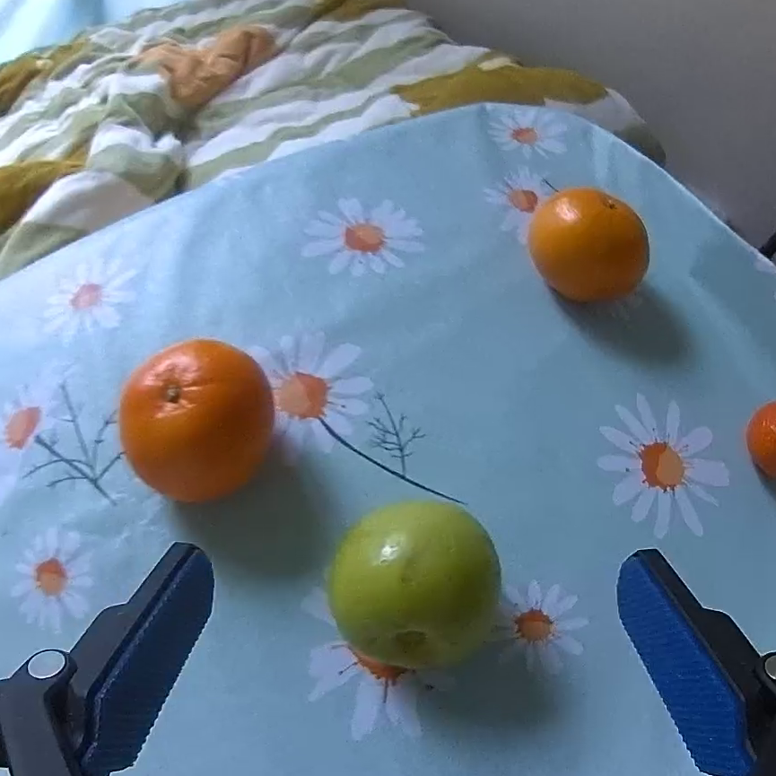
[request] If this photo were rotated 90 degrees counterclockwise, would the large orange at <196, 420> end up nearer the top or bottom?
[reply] bottom
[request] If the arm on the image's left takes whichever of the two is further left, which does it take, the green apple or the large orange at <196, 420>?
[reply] the large orange
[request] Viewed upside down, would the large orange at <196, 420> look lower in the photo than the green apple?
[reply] yes
